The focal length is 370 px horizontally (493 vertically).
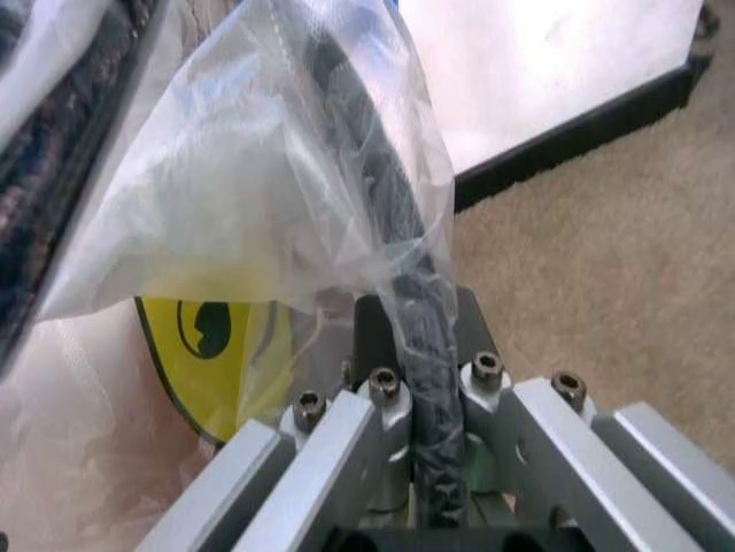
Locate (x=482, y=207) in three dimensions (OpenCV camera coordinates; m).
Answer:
(0.173, -0.079, 0.543)

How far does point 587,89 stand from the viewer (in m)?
0.474

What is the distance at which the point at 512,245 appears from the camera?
501mm

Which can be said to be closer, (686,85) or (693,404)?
(693,404)

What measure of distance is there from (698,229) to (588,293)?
13.5cm

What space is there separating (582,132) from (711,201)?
0.154 m

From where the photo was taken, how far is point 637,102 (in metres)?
0.490

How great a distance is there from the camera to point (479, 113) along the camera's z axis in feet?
1.542

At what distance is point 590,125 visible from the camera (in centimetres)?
49.9

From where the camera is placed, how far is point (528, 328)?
0.444m

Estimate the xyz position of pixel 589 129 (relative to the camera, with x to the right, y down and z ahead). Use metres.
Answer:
(0.307, -0.153, 0.501)

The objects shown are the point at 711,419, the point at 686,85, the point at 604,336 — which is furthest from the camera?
the point at 686,85

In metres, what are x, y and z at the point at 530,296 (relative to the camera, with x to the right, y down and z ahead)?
(0.206, 0.015, 0.461)

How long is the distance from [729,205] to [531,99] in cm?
24.1

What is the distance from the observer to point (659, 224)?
17.51 inches

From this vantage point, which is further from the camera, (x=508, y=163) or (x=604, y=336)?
(x=508, y=163)

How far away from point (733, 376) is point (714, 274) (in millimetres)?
91

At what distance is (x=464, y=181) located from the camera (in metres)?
0.526

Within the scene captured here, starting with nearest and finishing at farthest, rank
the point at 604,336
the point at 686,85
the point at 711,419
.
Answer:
the point at 711,419, the point at 604,336, the point at 686,85

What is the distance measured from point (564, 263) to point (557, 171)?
11.9 cm

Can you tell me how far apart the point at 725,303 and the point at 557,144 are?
9.03 inches

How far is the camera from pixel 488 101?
1.516ft

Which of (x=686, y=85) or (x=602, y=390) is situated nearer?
(x=602, y=390)
